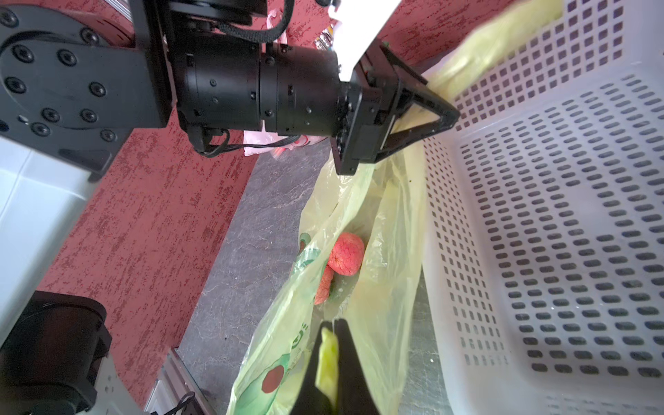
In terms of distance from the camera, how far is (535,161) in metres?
0.28

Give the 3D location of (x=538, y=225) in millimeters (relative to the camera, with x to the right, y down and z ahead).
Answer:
(223, 22, 246)

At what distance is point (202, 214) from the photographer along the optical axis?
722mm

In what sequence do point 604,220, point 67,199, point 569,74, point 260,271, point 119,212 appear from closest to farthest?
point 67,199 → point 604,220 → point 569,74 → point 260,271 → point 119,212

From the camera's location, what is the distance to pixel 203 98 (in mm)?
144

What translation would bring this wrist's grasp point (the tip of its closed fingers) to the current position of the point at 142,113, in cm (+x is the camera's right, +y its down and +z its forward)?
(-10.0, -9.5, 3.0)

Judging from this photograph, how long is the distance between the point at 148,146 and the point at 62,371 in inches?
22.55

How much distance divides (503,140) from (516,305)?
0.19 meters

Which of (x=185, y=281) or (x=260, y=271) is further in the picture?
(x=185, y=281)

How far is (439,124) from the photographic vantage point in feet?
0.64

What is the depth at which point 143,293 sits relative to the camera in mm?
615

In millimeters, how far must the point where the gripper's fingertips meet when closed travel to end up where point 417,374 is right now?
239

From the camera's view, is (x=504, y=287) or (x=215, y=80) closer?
(x=215, y=80)

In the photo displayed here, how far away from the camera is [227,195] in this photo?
0.78 m

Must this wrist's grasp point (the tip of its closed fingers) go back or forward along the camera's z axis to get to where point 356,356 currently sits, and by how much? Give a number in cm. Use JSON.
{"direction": "back", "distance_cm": 2.0}

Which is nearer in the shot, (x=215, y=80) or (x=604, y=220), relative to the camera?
(x=215, y=80)

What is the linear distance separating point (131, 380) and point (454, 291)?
812 mm

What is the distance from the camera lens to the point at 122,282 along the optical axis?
0.59 metres

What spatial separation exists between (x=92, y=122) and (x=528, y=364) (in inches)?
14.35

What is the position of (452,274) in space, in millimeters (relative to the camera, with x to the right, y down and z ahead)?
(113, 60, 211)

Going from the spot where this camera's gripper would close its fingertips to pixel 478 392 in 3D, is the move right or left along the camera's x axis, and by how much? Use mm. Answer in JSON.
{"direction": "right", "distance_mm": 105}

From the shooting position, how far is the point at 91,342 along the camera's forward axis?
227 millimetres

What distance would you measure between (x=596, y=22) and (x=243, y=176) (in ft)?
2.69

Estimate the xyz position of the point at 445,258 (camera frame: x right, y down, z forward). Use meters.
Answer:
(0.108, 0.048, 0.215)

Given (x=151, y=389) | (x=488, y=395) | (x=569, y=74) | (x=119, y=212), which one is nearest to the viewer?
(x=488, y=395)

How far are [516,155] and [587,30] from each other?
126 millimetres

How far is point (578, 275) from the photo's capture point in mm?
216
